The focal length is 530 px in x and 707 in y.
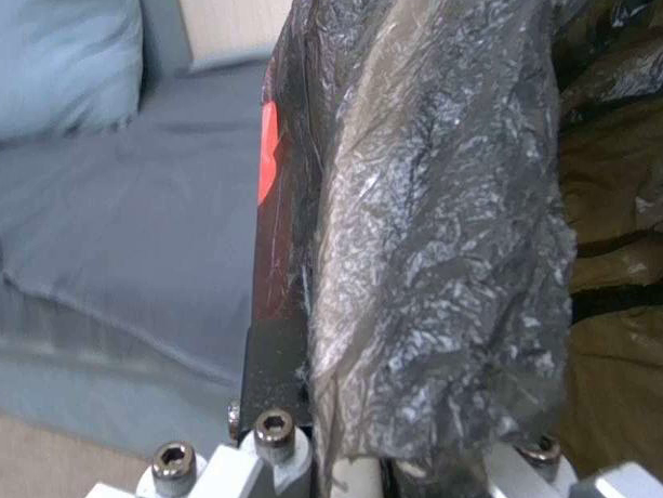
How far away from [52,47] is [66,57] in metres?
0.044

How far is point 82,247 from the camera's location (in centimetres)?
76.9

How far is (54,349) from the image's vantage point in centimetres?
78.4

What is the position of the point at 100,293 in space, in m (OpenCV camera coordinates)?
(-0.320, 0.047, 0.696)

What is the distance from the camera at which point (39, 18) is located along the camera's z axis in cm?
114.4

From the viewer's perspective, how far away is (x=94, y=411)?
84.5cm

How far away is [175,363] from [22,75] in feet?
2.615

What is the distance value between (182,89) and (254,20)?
22.1 cm

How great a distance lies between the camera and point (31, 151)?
1.119m

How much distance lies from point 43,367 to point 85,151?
372 mm

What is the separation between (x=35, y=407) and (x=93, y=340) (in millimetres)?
291

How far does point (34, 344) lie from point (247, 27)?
2.492 ft

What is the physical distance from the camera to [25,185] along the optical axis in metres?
0.982

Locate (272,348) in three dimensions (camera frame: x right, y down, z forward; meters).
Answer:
(-0.015, 0.018, 0.127)

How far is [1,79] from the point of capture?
1.165 m

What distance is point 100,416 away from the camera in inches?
33.32

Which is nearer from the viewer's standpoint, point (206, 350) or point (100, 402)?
point (206, 350)

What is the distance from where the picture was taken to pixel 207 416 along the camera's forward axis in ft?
2.419

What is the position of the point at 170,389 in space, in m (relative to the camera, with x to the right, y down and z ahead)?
(-0.234, 0.153, 0.737)
